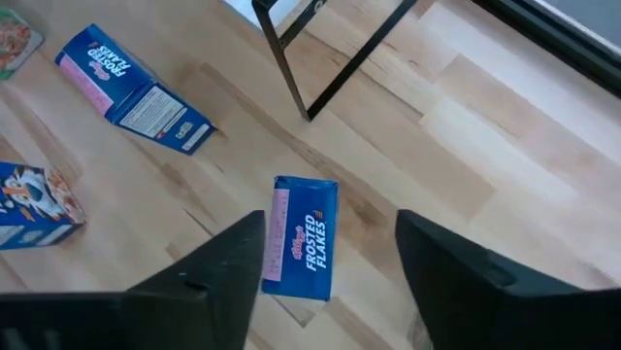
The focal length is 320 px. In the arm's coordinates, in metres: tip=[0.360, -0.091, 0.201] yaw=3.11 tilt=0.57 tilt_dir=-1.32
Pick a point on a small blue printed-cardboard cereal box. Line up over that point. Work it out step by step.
Small blue printed-cardboard cereal box: pixel (303, 236)
Going straight down, the gripper lands at: (356, 228)
Error right in the image ≈ -0.027 m
Error up in the image ≈ -0.005 m
Image right, in the arm's axes = (cos(yaw), sin(yaw)) = (cos(3.11), sin(3.11)) = (-1.000, 0.032)
Image up, in the arm's axes = (-sin(yaw), cos(yaw)) = (-0.032, -1.000)
Move = error right · image right + error up · image up = -0.027 · (-1.000, 0.032) + (-0.005) · (-0.032, -1.000) = (0.027, 0.004) m
Target = tip + move = (0.360, -0.091) + (0.027, 0.004) = (0.387, -0.087) m
Distance to move = √(0.027² + 0.004²) = 0.027 m
Lined up before the move (within 0.02 m)? 0.027 ≥ 0.02, so no
